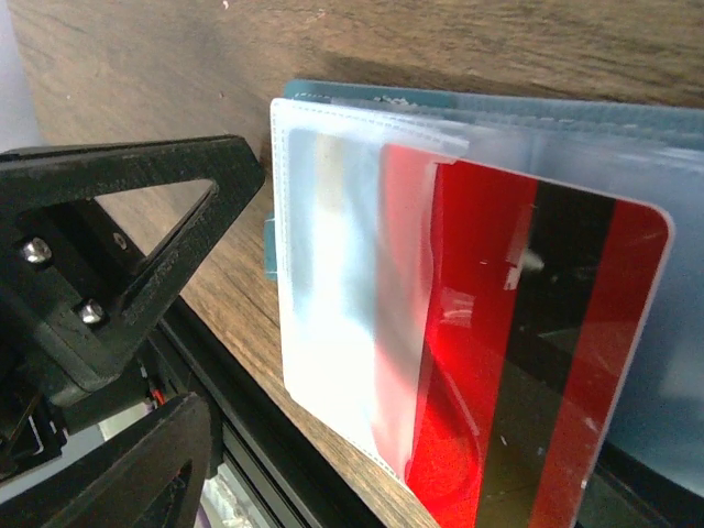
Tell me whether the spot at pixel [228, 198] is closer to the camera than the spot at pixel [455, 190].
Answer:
nope
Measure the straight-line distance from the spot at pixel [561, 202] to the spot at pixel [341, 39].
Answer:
Around 7.5 cm.
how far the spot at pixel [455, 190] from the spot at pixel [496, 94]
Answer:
Roughly 2.6 cm in a straight line.
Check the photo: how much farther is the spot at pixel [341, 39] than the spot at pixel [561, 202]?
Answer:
The spot at pixel [341, 39] is farther by 4.9 cm.
